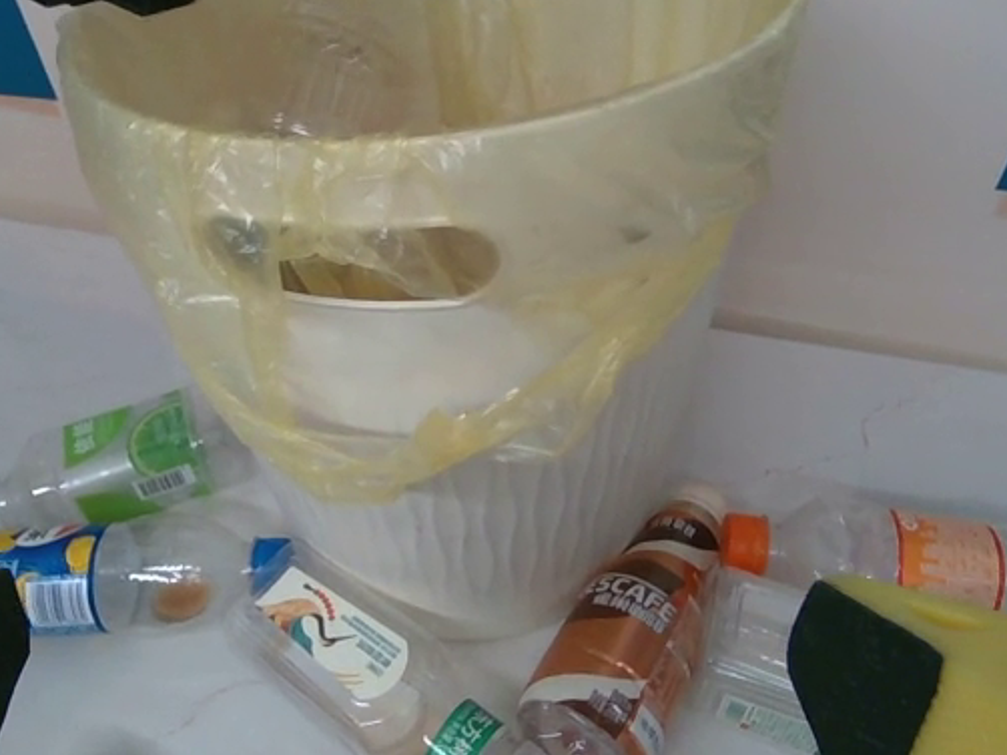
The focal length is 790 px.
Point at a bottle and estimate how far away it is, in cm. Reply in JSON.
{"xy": [370, 671], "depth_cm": 33.9}
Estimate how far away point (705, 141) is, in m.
0.214
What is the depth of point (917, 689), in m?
0.072
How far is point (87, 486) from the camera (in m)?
0.447
